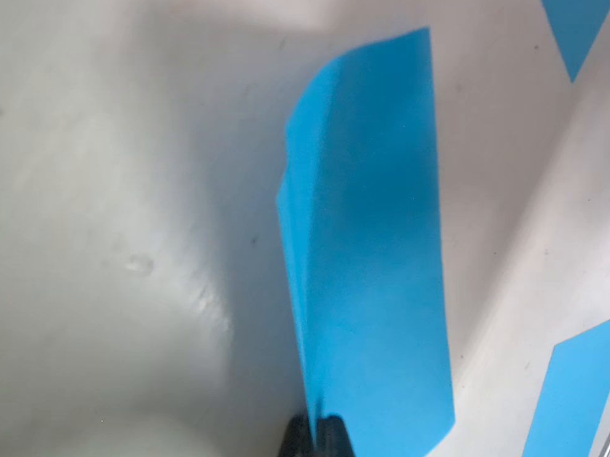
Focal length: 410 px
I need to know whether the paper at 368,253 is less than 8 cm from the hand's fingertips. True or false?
True.
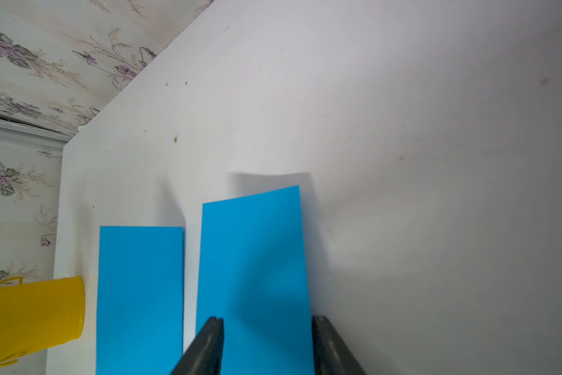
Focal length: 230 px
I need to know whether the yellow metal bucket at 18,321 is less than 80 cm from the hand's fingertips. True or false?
True.
